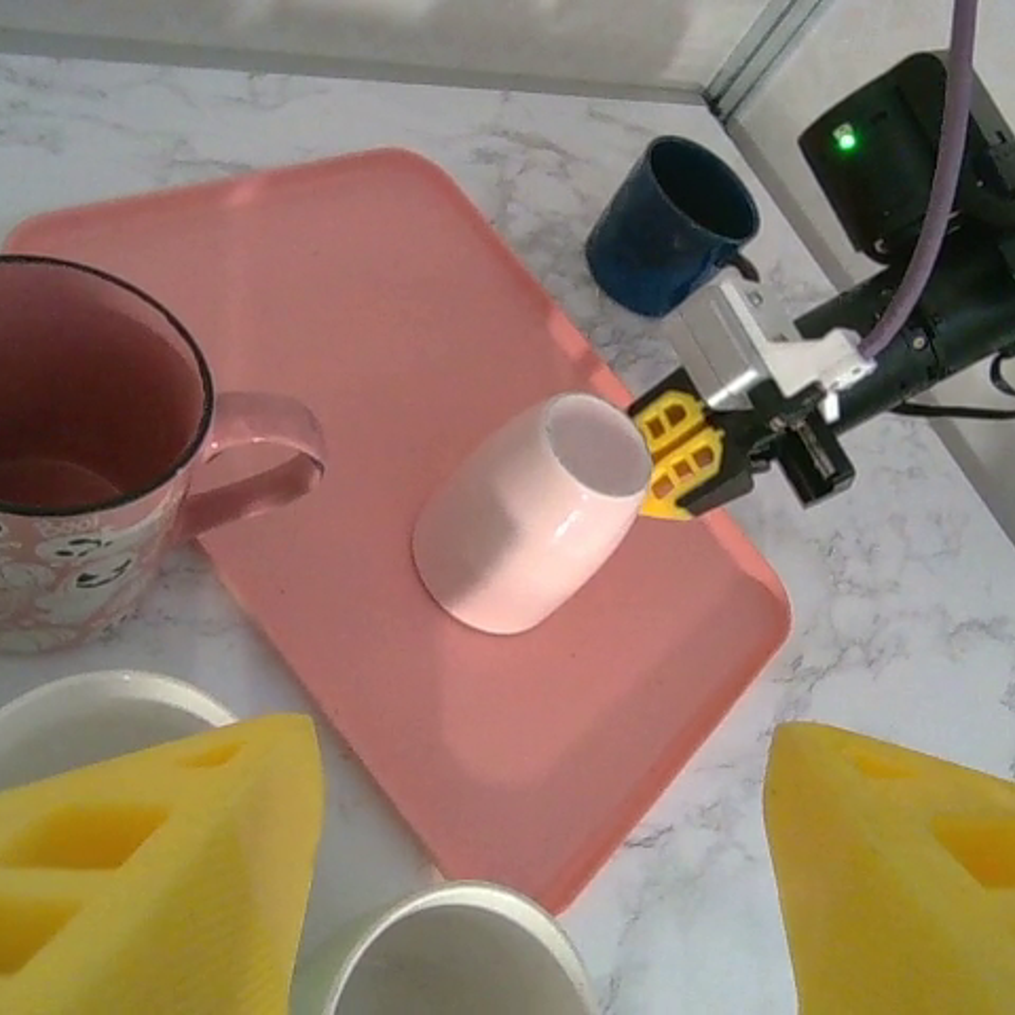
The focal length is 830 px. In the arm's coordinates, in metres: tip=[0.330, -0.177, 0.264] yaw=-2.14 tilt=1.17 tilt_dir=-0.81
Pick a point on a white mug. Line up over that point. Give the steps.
White mug: at (464, 946)
Spot straight below the gripper: (197, 946)
Offset right in the image ≈ 0.074 m
Offset up in the image ≈ 0.000 m
Image right, in the arm's axes = (cos(yaw), sin(yaw)) = (cos(-2.14), sin(-2.14)) = (-0.539, -0.842)
Image up, in the arm's axes = (-sin(yaw), cos(yaw)) = (0.842, -0.539)
Move = offset right × image right + offset up × image up = 0.074 × (-0.539, -0.842) + 0.000 × (0.842, -0.539) = (-0.040, -0.062) m
Goal = tip + move = (0.330, -0.177) + (-0.040, -0.062) = (0.290, -0.239) m
Distance to move = √((-0.040)² + (-0.062)²) = 0.074 m
Lined up already (within 0.02 m)? 0.074 ≥ 0.02, so no
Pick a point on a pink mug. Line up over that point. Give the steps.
Pink mug: at (45, 417)
Spot straight below the gripper: (197, 946)
Offset right in the image ≈ -0.097 m
Offset up in the image ≈ 0.160 m
Image right, in the arm's axes = (cos(yaw), sin(yaw)) = (cos(-2.14), sin(-2.14)) = (-0.539, -0.842)
Image up, in the arm's axes = (-sin(yaw), cos(yaw)) = (0.842, -0.539)
Move = offset right × image right + offset up × image up = -0.097 × (-0.539, -0.842) + 0.160 × (0.842, -0.539) = (0.187, -0.005) m
Goal = tip + move = (0.330, -0.177) + (0.187, -0.005) = (0.517, -0.182) m
Distance to move = √(0.187² + (-0.005)²) = 0.187 m
Lined up already (within 0.02 m)? 0.187 ≥ 0.02, so no
